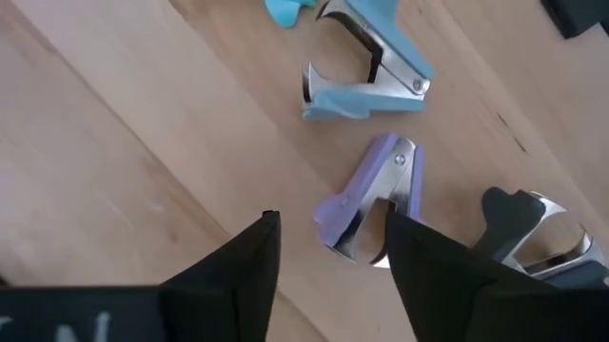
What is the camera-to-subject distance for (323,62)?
133mm

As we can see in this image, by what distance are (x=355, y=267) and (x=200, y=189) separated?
7.6 centimetres

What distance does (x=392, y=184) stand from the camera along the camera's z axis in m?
0.126

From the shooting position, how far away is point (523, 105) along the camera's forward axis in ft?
0.474

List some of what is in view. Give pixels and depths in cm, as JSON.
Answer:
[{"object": "purple staple remover", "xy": [370, 194], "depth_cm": 12.5}, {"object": "light blue staple remover", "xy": [395, 86], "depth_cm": 12.3}, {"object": "dark staple remover", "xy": [512, 220], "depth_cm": 12.9}]

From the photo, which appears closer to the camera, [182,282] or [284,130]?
[182,282]

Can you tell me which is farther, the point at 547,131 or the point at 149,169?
the point at 547,131

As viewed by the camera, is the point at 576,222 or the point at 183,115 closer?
the point at 183,115

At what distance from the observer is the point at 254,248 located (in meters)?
0.076

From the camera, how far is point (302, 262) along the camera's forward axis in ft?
0.444

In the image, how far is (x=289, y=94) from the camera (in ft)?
0.432

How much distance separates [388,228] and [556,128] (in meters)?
0.111

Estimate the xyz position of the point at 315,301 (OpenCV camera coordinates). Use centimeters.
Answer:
(0.4, 5.7, 13.7)

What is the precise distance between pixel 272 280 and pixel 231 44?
9.6cm

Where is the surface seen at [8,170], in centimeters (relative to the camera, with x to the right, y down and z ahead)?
(-11.8, -0.2, 12.0)

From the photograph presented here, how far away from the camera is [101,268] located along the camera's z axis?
126 mm

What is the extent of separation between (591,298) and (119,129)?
0.476 feet

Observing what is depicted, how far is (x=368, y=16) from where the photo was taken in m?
0.109
